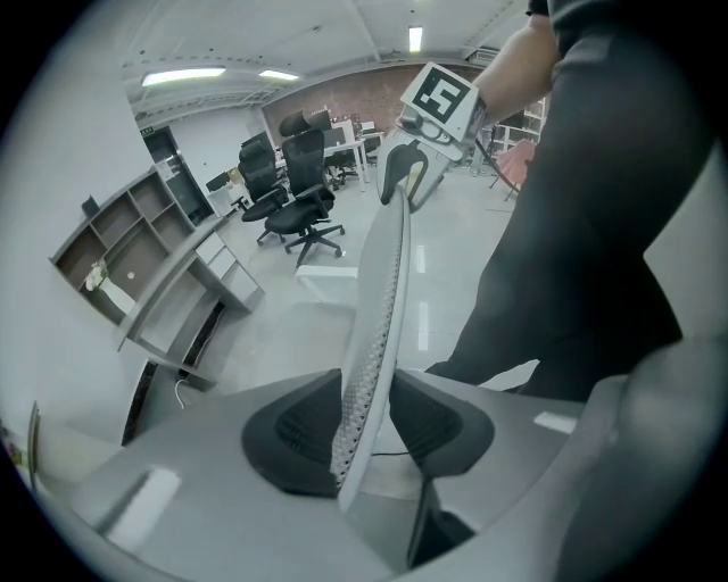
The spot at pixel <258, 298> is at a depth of 1.4 meters.
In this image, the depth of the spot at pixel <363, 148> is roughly 2.5 meters.
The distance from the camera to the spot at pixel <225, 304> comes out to 1.3 meters.
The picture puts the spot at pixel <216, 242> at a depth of 1.0 meters.
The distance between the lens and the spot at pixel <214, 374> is 1.0 meters.
